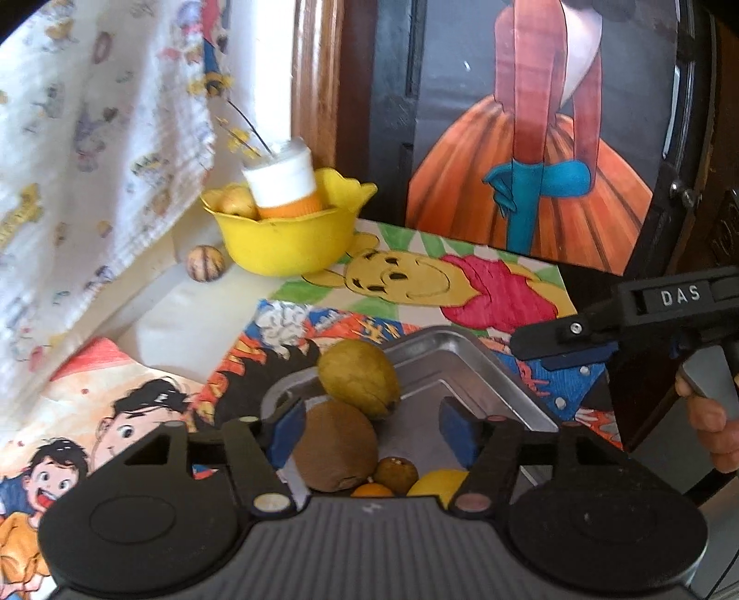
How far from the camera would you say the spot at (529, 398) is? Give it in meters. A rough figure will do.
0.26 m

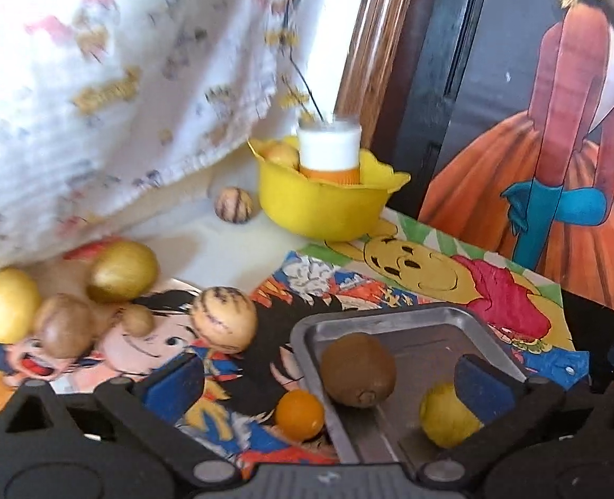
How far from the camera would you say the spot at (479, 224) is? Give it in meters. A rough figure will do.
0.81 m

